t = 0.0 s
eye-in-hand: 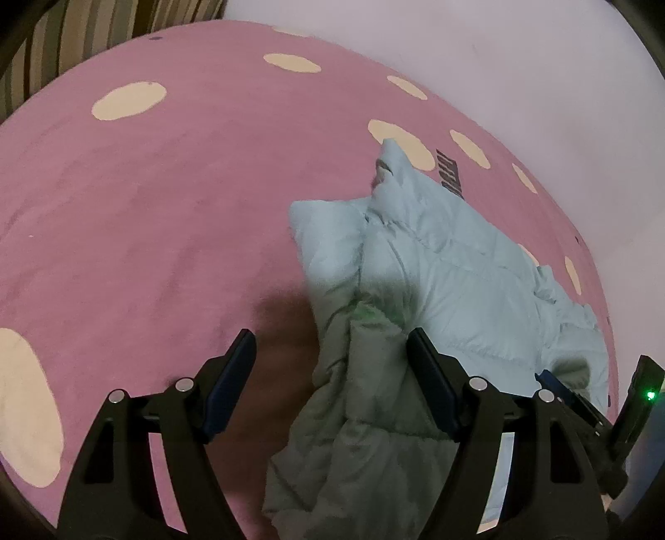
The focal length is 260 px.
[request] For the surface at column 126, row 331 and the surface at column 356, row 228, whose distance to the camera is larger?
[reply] The surface at column 356, row 228
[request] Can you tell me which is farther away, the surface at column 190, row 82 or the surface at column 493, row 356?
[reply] The surface at column 190, row 82
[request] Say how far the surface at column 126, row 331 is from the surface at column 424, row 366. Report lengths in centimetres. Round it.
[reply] 15 cm
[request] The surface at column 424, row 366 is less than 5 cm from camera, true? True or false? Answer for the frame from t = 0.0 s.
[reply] False
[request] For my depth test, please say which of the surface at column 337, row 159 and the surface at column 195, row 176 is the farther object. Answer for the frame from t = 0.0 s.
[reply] The surface at column 337, row 159
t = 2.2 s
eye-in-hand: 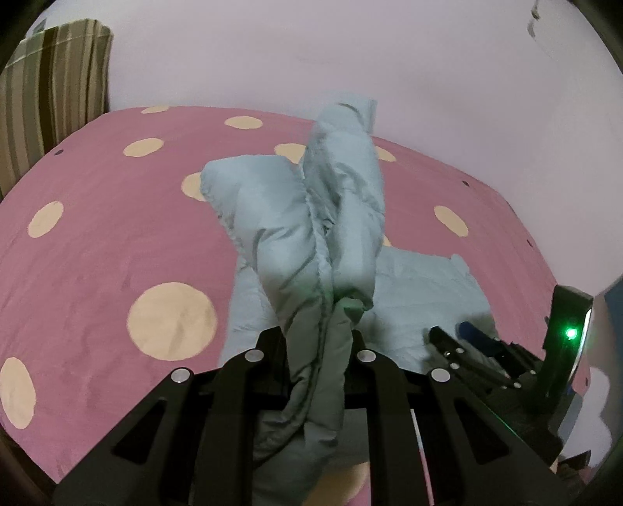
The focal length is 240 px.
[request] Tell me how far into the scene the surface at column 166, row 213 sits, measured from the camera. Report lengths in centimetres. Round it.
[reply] 31 cm
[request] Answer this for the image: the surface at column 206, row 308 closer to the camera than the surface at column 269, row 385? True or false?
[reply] False
